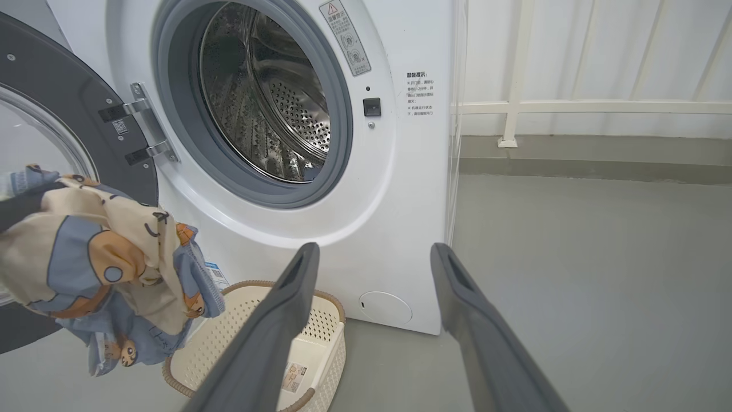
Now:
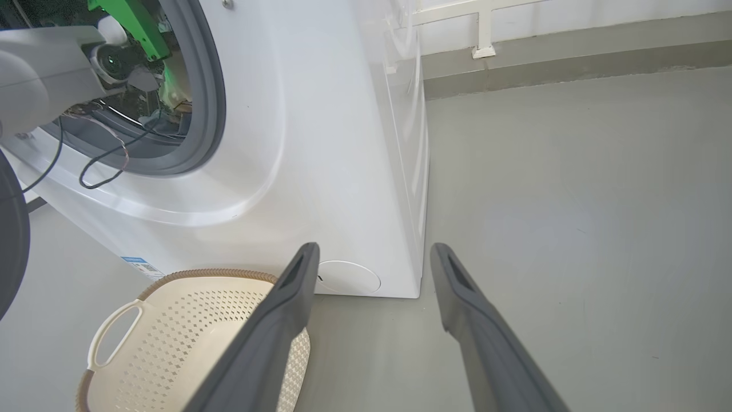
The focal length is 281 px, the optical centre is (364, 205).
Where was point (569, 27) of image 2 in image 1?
[582, 133]
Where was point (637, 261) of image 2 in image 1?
[618, 335]
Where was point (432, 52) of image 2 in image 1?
[467, 134]
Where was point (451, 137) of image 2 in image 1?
[473, 209]
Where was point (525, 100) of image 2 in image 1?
[539, 188]
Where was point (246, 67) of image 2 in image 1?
[368, 157]
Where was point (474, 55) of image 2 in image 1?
[499, 144]
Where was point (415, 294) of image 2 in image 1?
[437, 331]
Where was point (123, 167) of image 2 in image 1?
[242, 196]
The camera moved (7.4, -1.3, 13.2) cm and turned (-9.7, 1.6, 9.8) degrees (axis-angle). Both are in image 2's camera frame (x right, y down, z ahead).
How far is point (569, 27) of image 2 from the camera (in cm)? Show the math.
Same point in image 1: (582, 133)
Lens distortion: too large to triangulate
Depth by eye ≈ 89.1 cm
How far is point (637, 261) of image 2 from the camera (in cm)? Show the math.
Same point in image 1: (618, 335)
Lens distortion: too large to triangulate
Depth by eye ≈ 39.7 cm
